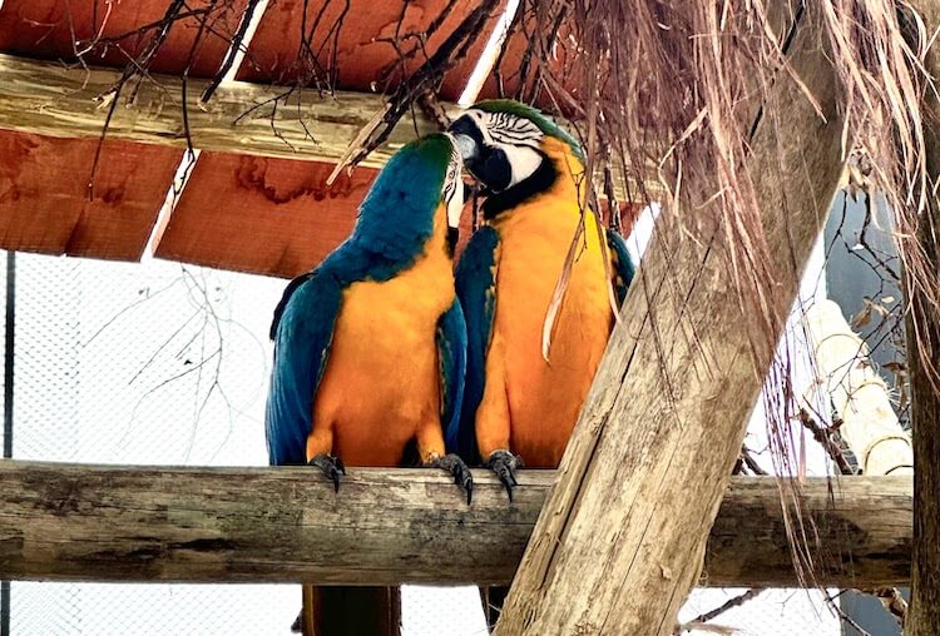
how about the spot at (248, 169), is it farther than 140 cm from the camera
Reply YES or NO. YES.
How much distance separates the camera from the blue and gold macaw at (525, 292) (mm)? ~1842 mm.
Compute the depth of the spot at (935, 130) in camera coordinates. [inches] ~59.3 in.
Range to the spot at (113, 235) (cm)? ~217.0 cm.
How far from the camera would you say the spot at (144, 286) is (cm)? ~219.5 cm.
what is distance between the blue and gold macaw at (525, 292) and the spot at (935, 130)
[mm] ~476 mm.
